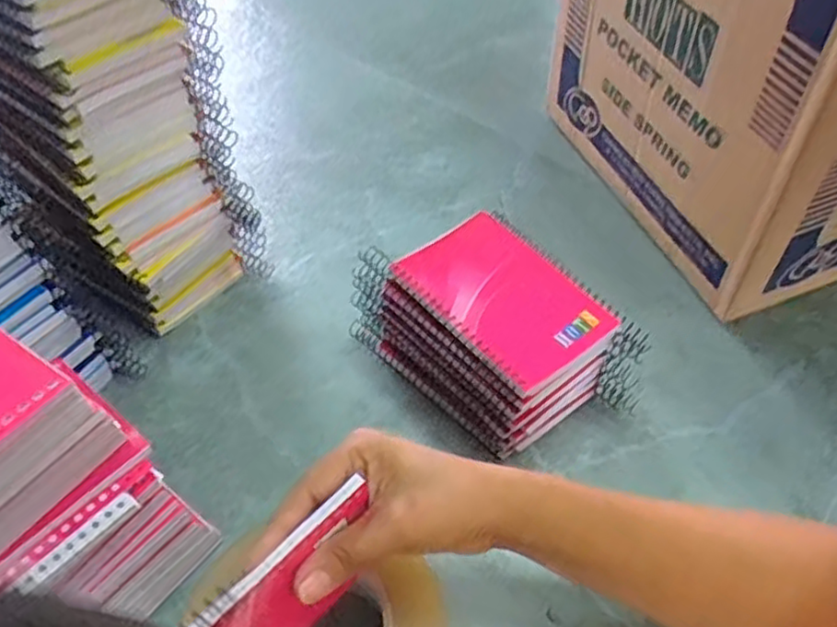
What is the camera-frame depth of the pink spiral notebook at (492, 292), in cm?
43.3
